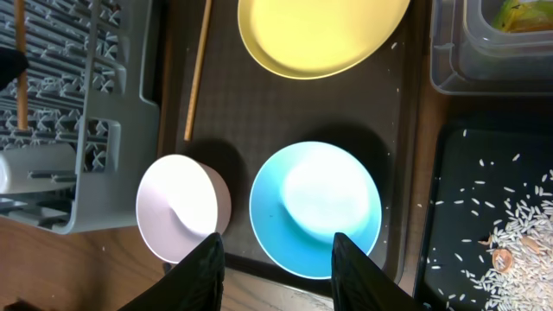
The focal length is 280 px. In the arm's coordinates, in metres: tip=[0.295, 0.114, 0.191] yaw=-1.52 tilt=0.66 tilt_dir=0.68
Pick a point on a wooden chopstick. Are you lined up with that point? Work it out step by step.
Wooden chopstick: pixel (191, 117)
Spot straight below the gripper: (357, 207)
Gap right in the picture ≈ -0.205 m
Gap up in the picture ≈ 0.106 m
Picture right, in the arm's axes = (cos(yaw), sin(yaw)) = (cos(-1.52), sin(-1.52)) = (0.051, -0.999)
Picture up, in the arm's axes = (-sin(yaw), cos(yaw)) = (0.999, 0.051)
Move = gap right × picture right + gap up × picture up = -0.205 × (0.051, -0.999) + 0.106 × (0.999, 0.051) = (0.095, 0.210) m
Goal = tip + move = (0.295, 0.114) + (0.095, 0.210) = (0.390, 0.324) m
Length of the move = √(0.095² + 0.210²) = 0.230 m
Lined up (within 0.02 m)? 0.230 ≥ 0.02, so no
